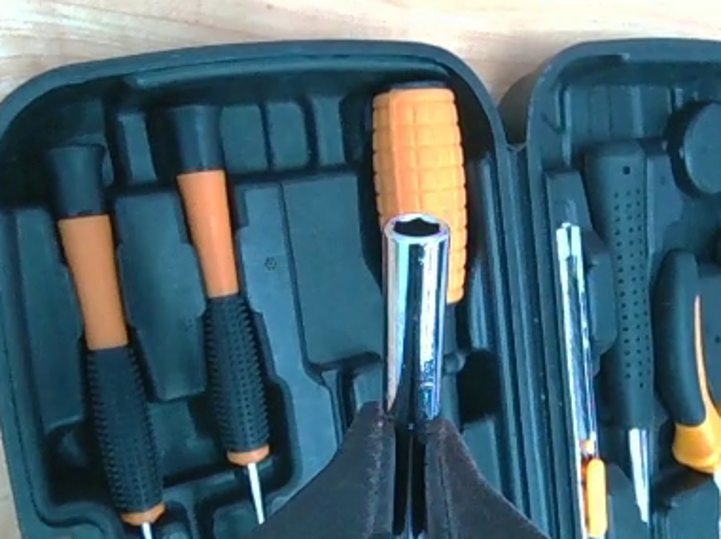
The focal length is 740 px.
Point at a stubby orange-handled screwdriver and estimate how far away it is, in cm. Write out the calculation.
Location: (417, 133)
Opposite edges: (378, 198), (464, 191)
Span in the image = √((464 − 378)² + (198 − 191)²) = 86 px
Actual span ≈ 2.5 cm
Distance from the camera = focal length × actual span ÷ span in the image = 740 × 2.5 ÷ 86 = 21.5 cm
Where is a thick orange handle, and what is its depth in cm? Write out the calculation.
Location: (86, 237)
Opposite edges: (82, 216), (108, 346)
Span in the image = √((108 − 82)² + (346 − 216)²) = 133 px
Actual span ≈ 3.1 cm
Distance from the camera = focal length × actual span ÷ span in the image = 740 × 3.1 ÷ 133 = 17.2 cm
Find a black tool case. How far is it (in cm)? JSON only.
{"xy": [633, 97], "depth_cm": 28.2}
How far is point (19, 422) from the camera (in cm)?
16.6
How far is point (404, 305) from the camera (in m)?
0.108
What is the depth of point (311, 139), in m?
0.215
